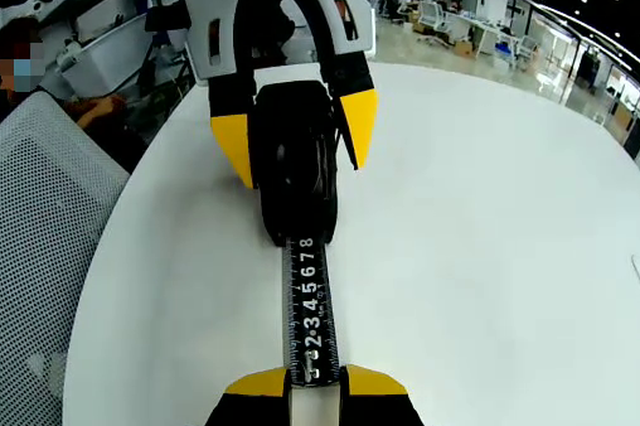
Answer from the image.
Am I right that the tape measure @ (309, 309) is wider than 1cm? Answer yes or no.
yes
